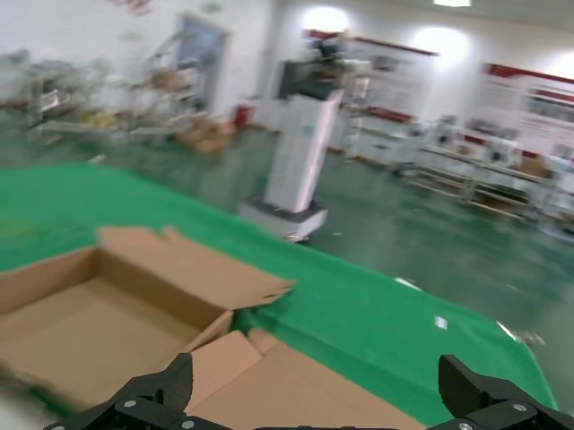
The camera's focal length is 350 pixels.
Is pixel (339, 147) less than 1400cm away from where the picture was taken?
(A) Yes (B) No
A

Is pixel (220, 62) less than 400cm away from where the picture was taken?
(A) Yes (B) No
B

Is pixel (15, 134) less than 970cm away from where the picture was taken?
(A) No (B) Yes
B

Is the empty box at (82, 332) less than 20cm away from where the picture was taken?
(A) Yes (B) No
B

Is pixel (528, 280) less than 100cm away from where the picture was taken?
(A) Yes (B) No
B

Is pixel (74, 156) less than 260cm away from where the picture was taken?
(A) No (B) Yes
A

